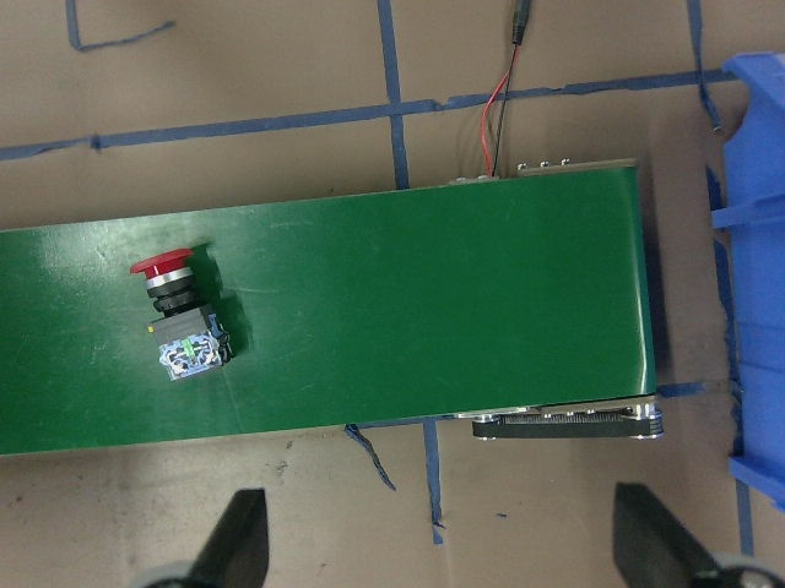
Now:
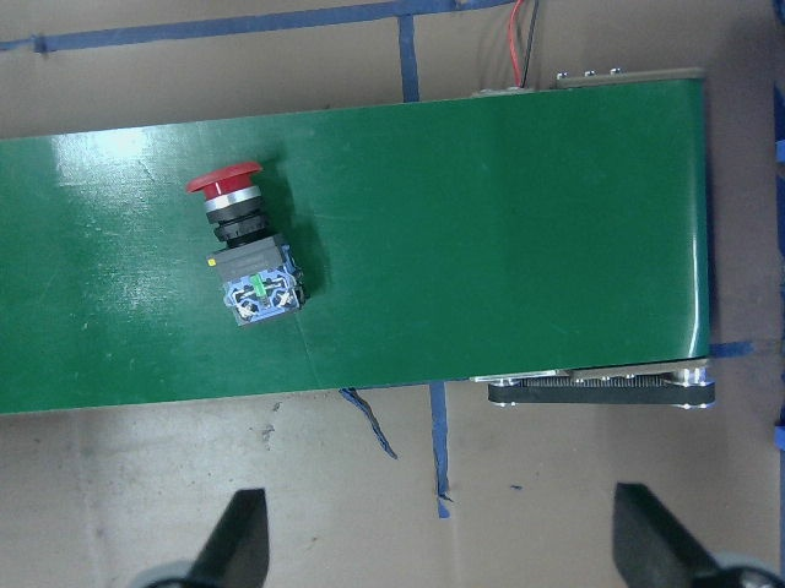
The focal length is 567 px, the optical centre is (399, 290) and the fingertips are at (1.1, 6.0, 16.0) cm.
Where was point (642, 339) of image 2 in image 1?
[597, 380]
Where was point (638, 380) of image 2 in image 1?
[599, 415]
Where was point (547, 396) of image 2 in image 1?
[523, 431]
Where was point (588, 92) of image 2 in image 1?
[541, 180]
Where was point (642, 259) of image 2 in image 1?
[593, 312]
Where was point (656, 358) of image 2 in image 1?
[609, 395]
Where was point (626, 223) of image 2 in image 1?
[578, 284]
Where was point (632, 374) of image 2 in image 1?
[592, 410]
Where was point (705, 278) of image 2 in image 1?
[650, 328]
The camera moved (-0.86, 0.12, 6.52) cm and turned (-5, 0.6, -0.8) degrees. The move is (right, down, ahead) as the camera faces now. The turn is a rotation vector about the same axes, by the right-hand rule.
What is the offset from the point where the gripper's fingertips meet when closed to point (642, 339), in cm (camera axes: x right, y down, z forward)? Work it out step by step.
Match in image 1: (597, 380)
Lens distortion: small
Corrected for the turn = (597, 380) rotated by (5, -0.6, 0.8) degrees = (587, 332)
Shift in x = 587 - 642 = -55 px
Pixels from centre = 587 - 399 = 188 px
Depth = (focal length × move right - pixels from centre × move ahead) / shift = (567 × (-0.86) - 188 × 6.52) / (-55) = (-487.62 - 1225.76) / (-55) = -1713.38 / (-55) = 31.2 cm
Right of the camera = (x - centre x) × depth / focal length = (642 - 399) × 31.2 / 567 = 13.4 cm
Down from the camera = (y - centre y) × depth / focal length = (339 - 290) × 31.2 / 567 = 2.7 cm
Offset = (right, down, depth) - fingertips = (13.4, 2.7, 31.2) - (1.1, 6.0, 16.0) = (12.3, -3.3, 15.2) cm
Would closing now pinch that exact spot? no
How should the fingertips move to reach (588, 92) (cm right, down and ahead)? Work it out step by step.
Match in image 1: (541, 180)
Lens distortion: small
Corrected for the turn = (541, 180) rotated by (5, -0.6, 0.8) degrees = (540, 130)
Shift in x = 540 - 588 = -48 px
Pixels from centre = 540 - 399 = 141 px
Depth = (focal length × move right - pixels from centre × move ahead) / shift = (567 × (-0.86) - 141 × 6.52) / (-48) = (-487.62 - 919.32) / (-48) = -1406.94 / (-48) = 29.3 cm
Right of the camera = (x - centre x) × depth / focal length = (588 - 399) × 29.3 / 567 = 9.8 cm
Down from the camera = (y - centre y) × depth / focal length = (92 - 290) × 29.3 / 567 = -10.2 cm
Offset = (right, down, depth) - fingertips = (9.8, -10.2, 29.3) - (1.1, 6.0, 16.0) = (8.7, -16.2, 13.3) cm
Would closing now pinch that exact spot? no
